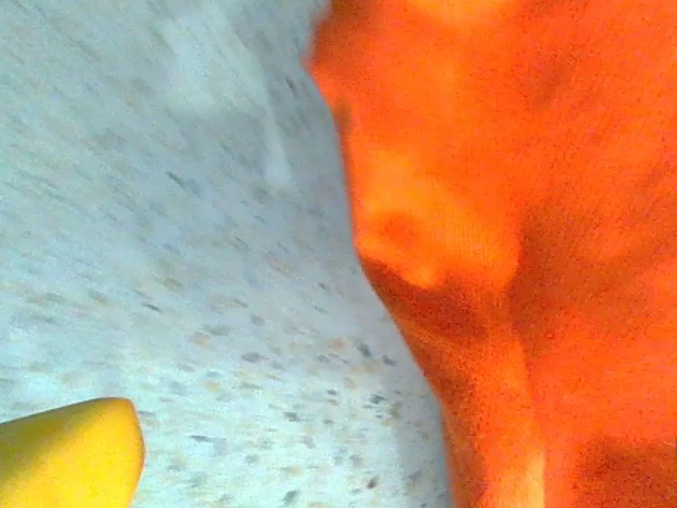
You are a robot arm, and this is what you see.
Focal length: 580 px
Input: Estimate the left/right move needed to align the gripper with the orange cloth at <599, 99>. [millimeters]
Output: 42 to the right
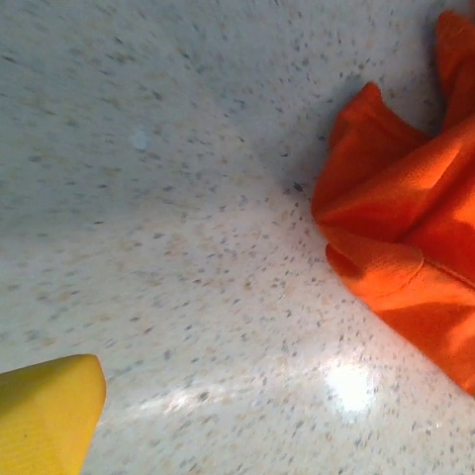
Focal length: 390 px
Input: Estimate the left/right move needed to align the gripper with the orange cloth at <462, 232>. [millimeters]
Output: 78 to the right
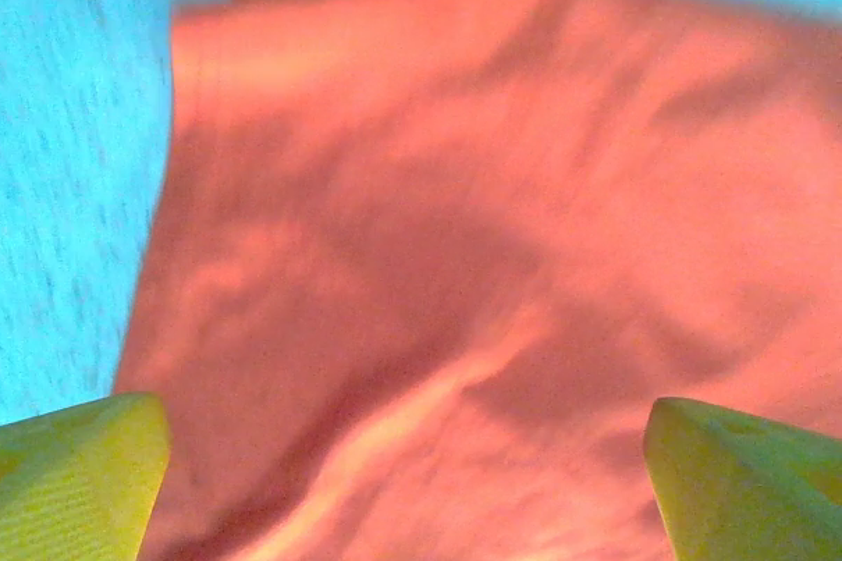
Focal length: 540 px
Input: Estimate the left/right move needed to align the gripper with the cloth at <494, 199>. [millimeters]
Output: 36 to the right
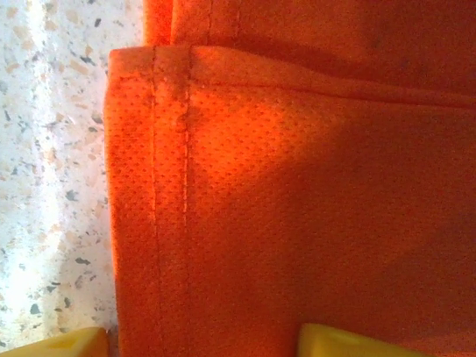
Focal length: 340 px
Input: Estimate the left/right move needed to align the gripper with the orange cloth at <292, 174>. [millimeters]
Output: 21 to the right
